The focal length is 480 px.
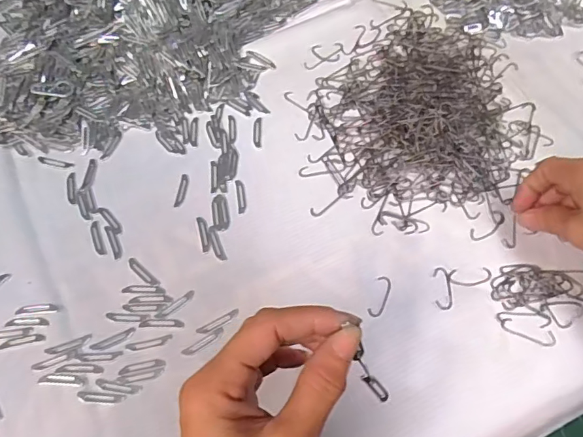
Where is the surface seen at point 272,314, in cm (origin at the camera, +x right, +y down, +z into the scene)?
(-0.9, 4.4, 21.8)

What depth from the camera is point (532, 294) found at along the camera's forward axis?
0.368 metres

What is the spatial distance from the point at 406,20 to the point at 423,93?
4.06 inches

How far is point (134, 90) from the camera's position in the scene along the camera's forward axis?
0.451 m

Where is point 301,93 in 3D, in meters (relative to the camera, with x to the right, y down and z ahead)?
(0.010, -0.119, 0.456)

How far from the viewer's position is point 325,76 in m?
0.463

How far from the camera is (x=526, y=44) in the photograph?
1.524ft

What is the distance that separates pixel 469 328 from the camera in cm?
35.9

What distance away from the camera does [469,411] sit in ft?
1.100

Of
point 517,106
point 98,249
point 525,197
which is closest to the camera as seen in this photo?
point 525,197

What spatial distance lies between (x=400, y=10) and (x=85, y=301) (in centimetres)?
40.7

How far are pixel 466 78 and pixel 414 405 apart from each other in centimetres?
29.6

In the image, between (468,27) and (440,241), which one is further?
(468,27)

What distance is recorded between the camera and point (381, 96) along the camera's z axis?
44.3 cm

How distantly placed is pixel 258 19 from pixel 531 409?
0.420 metres

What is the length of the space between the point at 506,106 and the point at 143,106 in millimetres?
335

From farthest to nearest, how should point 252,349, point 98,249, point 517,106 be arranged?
point 517,106, point 98,249, point 252,349

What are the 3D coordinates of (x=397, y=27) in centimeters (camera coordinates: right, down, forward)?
(10.6, -19.2, 48.3)

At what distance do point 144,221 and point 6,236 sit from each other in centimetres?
11.4

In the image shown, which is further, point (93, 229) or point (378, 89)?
point (378, 89)

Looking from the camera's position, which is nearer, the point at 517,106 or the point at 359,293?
the point at 359,293

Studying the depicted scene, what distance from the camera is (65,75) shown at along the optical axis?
1.478ft

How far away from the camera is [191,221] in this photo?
406 millimetres
